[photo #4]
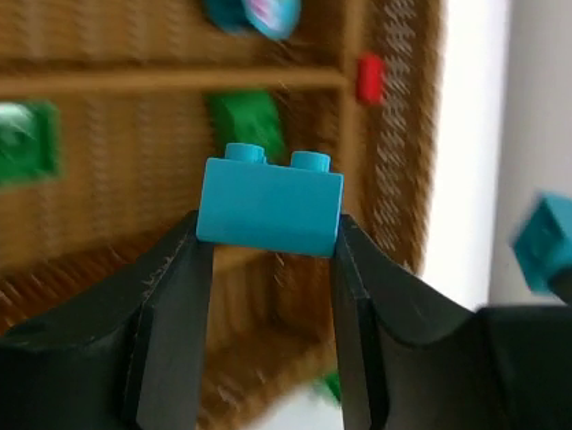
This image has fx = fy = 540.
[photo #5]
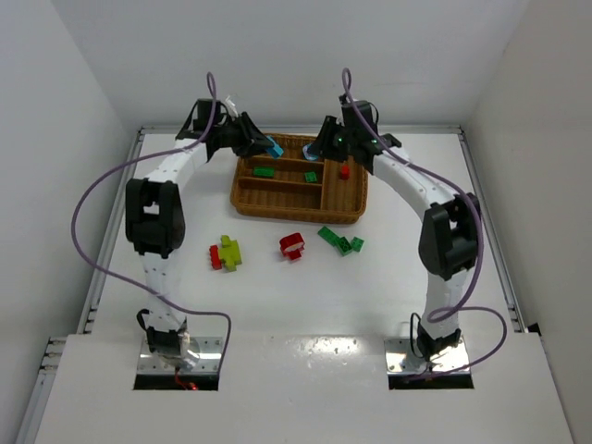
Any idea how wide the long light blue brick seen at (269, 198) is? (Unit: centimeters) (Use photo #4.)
1.9 cm
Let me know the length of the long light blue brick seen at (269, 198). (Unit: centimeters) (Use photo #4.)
3.2 cm
